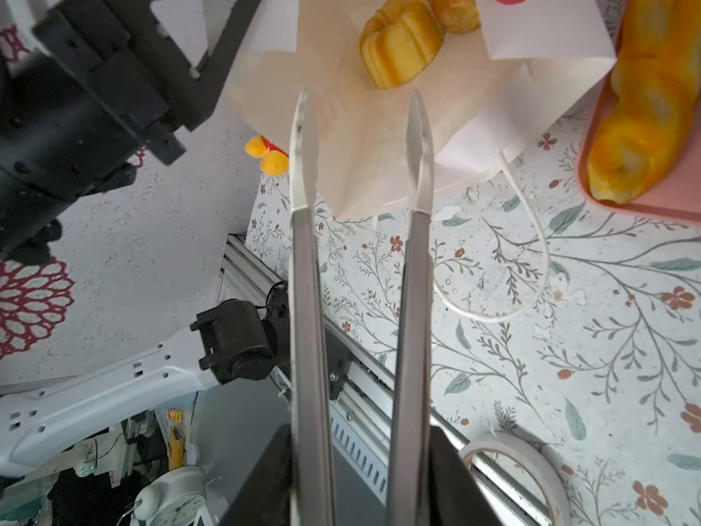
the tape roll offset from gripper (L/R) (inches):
right by 4.8
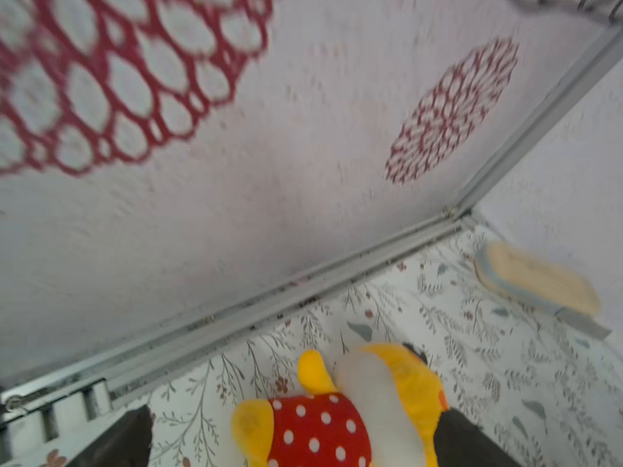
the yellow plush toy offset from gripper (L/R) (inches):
right by 0.8
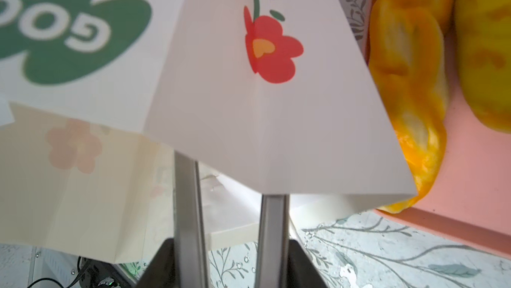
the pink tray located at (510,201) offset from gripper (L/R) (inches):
right by 7.1
